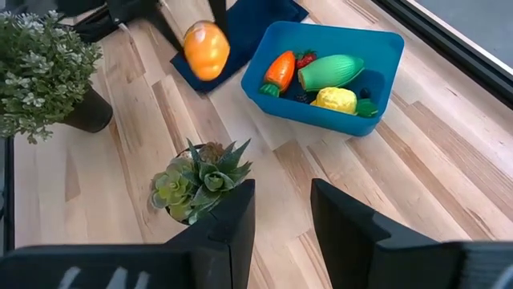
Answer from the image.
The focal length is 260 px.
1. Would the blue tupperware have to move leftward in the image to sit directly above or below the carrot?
yes
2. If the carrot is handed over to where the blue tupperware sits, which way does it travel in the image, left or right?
right
